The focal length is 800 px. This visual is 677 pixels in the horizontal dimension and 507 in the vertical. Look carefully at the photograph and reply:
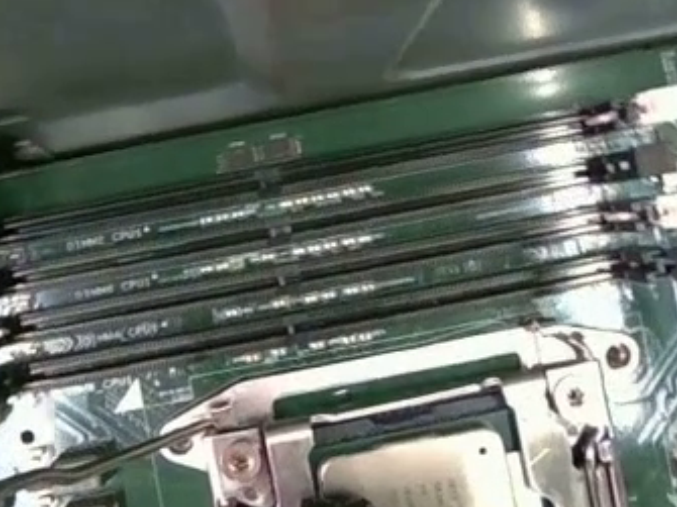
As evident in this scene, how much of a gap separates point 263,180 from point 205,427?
0.172 ft

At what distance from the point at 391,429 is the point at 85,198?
0.262 ft

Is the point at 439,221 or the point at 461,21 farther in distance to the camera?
the point at 439,221

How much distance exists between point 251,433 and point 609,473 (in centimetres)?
7.4

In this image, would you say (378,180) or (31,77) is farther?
(378,180)

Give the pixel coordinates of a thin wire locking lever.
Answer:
(89, 469)

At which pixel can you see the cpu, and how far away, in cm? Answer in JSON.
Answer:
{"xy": [431, 493], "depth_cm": 16.6}

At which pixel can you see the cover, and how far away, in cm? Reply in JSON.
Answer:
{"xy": [574, 465], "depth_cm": 16.9}

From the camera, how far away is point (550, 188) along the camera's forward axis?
0.559ft

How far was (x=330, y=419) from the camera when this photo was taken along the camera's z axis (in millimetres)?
164

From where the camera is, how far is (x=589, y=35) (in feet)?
0.52

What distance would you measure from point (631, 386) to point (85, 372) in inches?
4.55

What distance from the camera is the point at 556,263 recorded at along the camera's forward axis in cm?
17.2

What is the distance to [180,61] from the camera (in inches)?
4.89

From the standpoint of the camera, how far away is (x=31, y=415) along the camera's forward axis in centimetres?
16.8

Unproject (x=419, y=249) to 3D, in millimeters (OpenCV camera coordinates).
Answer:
(17, -1, 170)

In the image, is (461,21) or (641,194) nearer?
(461,21)

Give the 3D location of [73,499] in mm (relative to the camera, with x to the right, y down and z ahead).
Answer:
(-55, 51, 166)

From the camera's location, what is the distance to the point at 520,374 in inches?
6.70

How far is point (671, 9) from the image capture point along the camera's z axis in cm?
14.8
